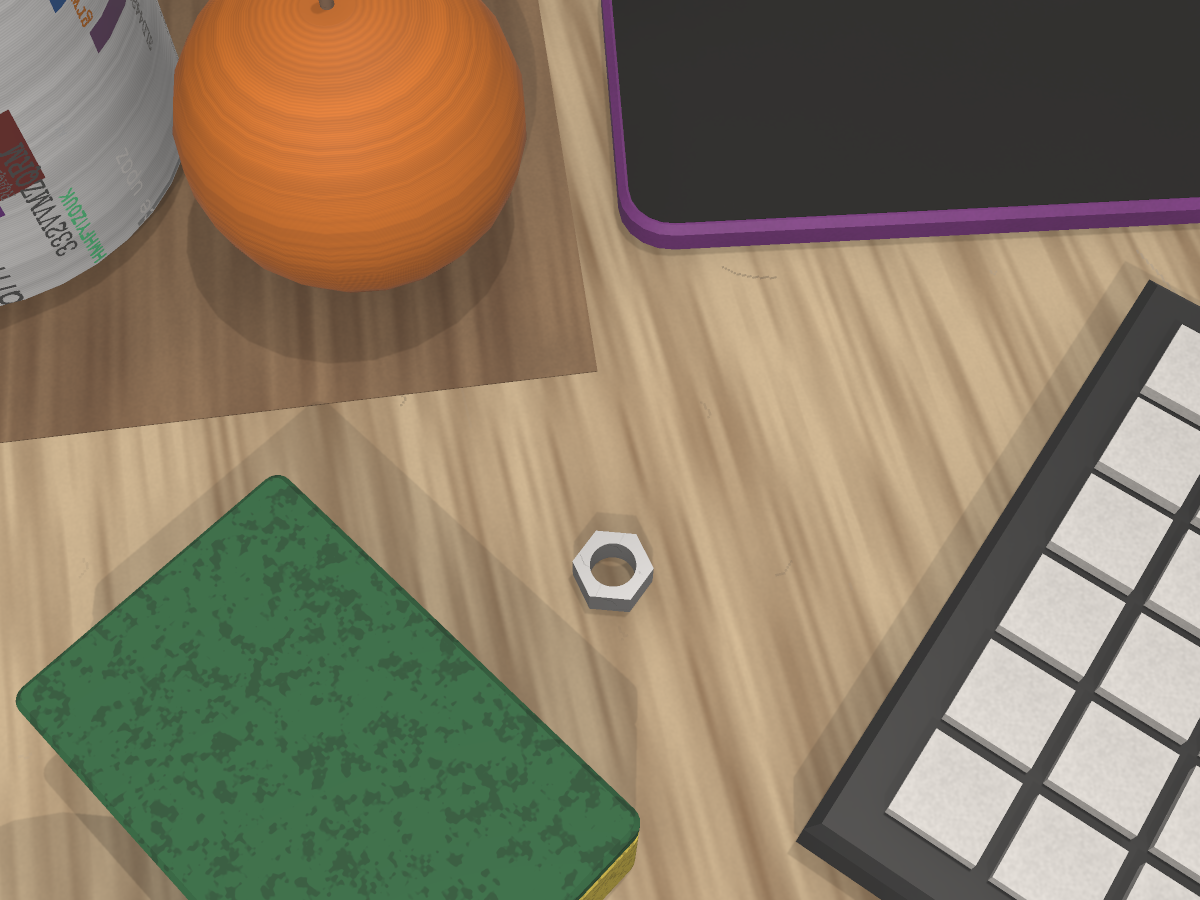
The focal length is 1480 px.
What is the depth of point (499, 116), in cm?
26.7
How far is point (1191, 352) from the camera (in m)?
0.277
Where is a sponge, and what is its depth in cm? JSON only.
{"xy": [319, 732], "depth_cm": 22.9}
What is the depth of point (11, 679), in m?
0.265
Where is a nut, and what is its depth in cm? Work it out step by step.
Location: (616, 549)
Edges: (573, 568), (652, 574)
Size in pixels = sqrt((652 - 573)**2 + (574 - 568)**2) = 79 px
Physical size ~ 1.4 cm
Depth = focal length * physical size / size in pixels = 1480 * 1.4 / 79 = 26.2 cm
